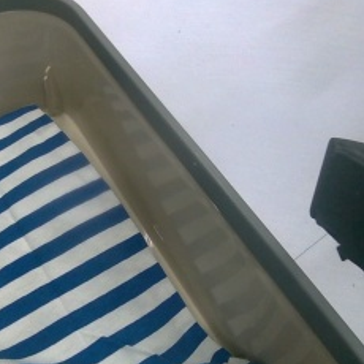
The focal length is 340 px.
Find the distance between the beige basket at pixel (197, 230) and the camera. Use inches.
6 in
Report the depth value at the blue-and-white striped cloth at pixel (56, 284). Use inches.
6 in
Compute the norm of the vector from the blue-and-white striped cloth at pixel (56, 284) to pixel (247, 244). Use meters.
0.10 m
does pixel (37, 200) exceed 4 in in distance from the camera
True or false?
true
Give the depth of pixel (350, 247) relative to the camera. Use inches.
3 in
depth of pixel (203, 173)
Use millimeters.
137 mm
